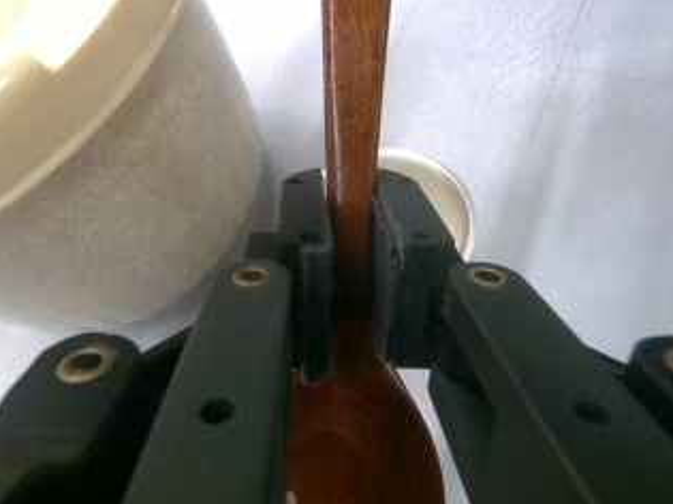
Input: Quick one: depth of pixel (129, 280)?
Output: ~18.2 centimetres
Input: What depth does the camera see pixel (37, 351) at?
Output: ~24.6 centimetres
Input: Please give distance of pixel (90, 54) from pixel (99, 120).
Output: ~1.6 centimetres
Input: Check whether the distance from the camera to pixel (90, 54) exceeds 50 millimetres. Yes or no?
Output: yes
